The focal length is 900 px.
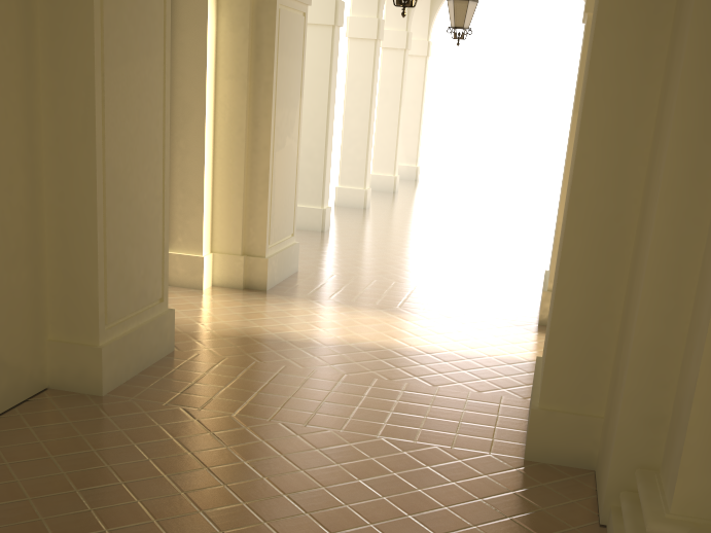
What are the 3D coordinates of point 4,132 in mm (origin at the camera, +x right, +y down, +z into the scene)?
(-2542, -958, 6730)

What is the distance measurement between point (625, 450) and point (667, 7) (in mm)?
2883

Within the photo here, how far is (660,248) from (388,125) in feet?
62.5

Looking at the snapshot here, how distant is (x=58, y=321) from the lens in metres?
7.49

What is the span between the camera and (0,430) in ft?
21.6

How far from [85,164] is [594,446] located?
447 cm

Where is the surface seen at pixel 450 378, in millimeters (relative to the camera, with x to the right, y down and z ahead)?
(921, 1083, 8689)

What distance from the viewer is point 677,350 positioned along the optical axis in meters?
5.48

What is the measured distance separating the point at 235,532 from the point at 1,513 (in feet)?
4.67

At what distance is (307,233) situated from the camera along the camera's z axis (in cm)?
1667

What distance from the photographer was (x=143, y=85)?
787 cm

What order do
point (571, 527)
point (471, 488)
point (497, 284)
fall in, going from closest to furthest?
point (571, 527) < point (471, 488) < point (497, 284)

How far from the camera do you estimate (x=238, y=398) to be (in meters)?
7.66

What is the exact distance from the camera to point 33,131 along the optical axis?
710 cm

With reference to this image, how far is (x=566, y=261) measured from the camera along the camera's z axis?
6522mm

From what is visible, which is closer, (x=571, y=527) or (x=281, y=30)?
(x=571, y=527)

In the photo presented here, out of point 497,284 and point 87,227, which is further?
point 497,284

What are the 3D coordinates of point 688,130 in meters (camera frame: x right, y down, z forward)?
(1.90, -0.76, 5.27)

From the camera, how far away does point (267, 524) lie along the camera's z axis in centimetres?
544

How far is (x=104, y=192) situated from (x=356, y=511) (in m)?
3.39

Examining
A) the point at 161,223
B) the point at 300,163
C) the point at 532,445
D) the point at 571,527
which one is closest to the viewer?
the point at 571,527

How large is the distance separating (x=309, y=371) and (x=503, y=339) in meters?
2.78
